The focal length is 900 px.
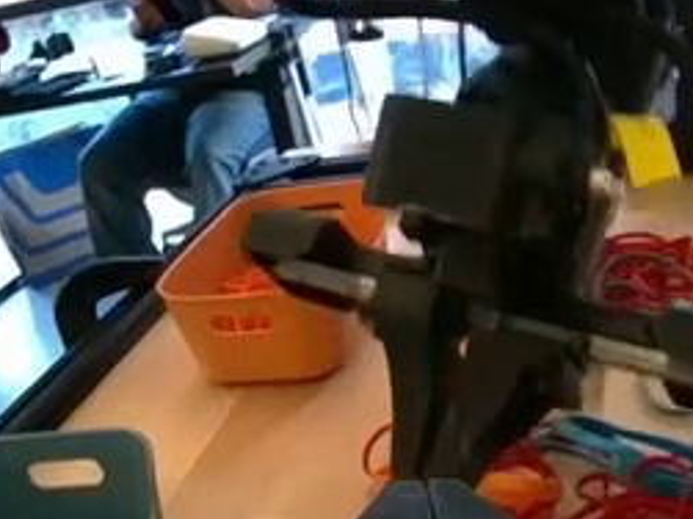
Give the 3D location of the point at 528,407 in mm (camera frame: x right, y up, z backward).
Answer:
(60, -49, -290)

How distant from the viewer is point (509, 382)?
0.918 ft

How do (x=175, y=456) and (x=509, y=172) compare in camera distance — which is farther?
(x=175, y=456)

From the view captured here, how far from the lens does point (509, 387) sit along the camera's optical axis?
28.0 centimetres

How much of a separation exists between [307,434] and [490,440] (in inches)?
6.16

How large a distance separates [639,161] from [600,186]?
35 millimetres

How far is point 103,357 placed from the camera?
541mm

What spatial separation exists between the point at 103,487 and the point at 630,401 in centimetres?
22.9

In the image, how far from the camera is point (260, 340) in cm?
46.4

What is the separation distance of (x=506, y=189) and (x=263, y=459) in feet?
0.676

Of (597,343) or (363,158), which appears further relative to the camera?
(363,158)

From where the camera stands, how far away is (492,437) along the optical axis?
284mm

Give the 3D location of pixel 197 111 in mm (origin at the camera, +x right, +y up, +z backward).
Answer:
(-340, 330, -2085)

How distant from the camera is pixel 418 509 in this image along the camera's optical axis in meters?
0.091

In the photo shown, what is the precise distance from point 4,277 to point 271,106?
4.900 feet

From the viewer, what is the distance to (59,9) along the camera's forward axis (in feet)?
9.770

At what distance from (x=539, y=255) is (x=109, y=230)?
7.713 ft

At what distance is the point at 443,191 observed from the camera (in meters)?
0.273

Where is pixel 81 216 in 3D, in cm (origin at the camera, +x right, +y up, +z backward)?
(-84.6, 13.1, -288.3)

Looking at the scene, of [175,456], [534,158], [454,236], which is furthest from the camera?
[175,456]

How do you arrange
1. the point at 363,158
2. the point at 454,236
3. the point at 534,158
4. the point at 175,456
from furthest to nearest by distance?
the point at 363,158 > the point at 175,456 > the point at 454,236 > the point at 534,158

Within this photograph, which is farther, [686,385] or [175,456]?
[175,456]

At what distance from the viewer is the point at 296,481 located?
0.389 metres
